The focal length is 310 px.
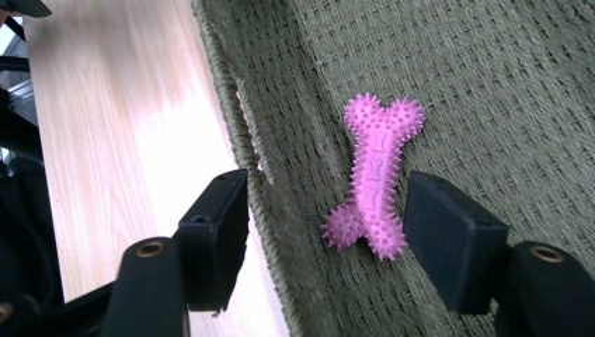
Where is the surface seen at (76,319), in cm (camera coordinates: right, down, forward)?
(-4.4, 3.0, 6.0)

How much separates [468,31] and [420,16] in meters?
0.041

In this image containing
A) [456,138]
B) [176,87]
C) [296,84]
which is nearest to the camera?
[456,138]

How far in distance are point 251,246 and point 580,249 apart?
0.231m

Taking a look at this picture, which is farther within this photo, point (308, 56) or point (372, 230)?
point (308, 56)

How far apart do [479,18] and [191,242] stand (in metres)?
0.287

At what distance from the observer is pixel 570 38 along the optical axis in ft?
0.767

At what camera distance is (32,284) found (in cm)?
33.6

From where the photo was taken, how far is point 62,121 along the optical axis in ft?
1.070

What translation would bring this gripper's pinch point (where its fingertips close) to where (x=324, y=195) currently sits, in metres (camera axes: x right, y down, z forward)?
(0.013, 0.015, 0.130)

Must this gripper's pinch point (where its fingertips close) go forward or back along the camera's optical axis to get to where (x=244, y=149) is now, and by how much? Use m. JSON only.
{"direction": "forward", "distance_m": 0.025}

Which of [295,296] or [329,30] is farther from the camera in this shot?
[329,30]

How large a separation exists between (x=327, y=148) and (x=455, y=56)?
0.128m

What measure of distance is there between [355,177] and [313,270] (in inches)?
2.74

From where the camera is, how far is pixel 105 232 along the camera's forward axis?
0.284 meters

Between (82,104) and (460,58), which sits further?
(82,104)

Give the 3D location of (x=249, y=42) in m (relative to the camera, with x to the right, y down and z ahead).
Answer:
(-0.046, -0.120, 0.291)

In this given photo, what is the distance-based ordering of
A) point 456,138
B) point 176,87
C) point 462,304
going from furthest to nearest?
1. point 176,87
2. point 456,138
3. point 462,304

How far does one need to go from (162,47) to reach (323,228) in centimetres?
25.7

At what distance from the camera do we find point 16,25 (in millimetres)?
381

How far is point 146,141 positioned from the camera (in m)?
0.298

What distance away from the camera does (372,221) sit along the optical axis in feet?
0.667

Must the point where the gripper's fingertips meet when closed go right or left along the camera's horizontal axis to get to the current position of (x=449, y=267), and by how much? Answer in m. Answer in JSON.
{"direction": "right", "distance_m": 0.029}

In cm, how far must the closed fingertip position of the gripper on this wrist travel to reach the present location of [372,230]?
10.4

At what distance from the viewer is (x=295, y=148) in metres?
0.256

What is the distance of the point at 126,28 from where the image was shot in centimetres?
33.7

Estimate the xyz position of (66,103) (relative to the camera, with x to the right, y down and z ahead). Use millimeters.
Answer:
(-252, -71, 331)
